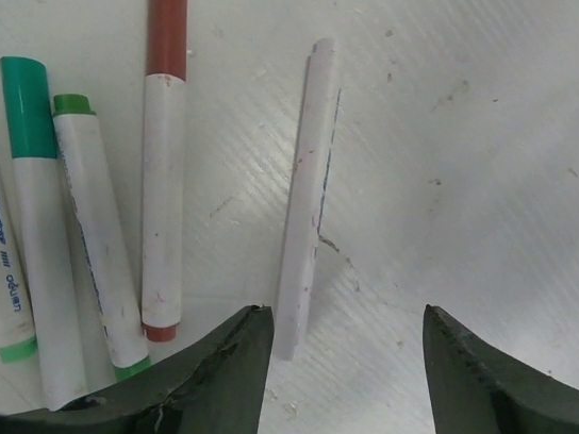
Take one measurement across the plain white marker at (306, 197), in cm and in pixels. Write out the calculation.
Real size ~ 12.8 cm
Opposite edges: (284, 360), (329, 37)
Size in the image = sqrt((329 - 284)**2 + (360 - 37)**2) = 326 px
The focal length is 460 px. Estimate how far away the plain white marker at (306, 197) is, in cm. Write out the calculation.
Distance = focal length * real size / size in the image = 460 * 12.8 / 326 = 18.1 cm
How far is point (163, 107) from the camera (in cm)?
15.3
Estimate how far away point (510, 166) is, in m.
0.209
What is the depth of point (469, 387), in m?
0.093
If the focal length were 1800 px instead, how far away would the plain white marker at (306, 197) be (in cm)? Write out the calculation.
Distance = focal length * real size / size in the image = 1800 * 12.8 / 326 = 70.7 cm
